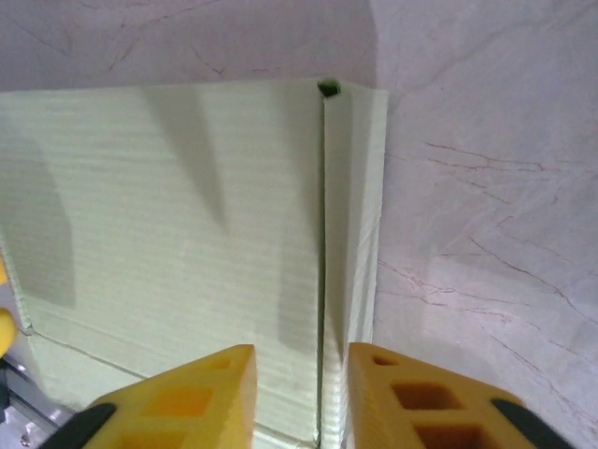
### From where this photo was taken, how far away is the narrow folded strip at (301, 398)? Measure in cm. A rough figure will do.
The depth is 10 cm.

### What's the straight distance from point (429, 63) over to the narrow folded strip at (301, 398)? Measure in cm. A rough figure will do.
10 cm

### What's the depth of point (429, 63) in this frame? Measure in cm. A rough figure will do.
It's 10 cm away.

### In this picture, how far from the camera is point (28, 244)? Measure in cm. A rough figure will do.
Its depth is about 14 cm.

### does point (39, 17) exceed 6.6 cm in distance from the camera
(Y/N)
Y

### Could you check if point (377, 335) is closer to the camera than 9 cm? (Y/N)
N

